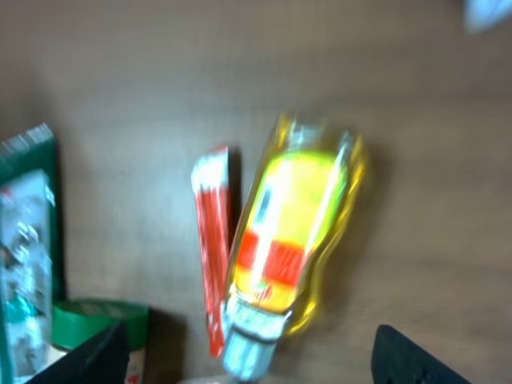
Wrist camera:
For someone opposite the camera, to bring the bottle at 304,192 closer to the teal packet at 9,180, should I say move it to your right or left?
right
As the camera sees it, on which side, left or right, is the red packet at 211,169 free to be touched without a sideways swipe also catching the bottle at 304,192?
left
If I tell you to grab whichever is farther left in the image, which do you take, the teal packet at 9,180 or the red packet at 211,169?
the teal packet
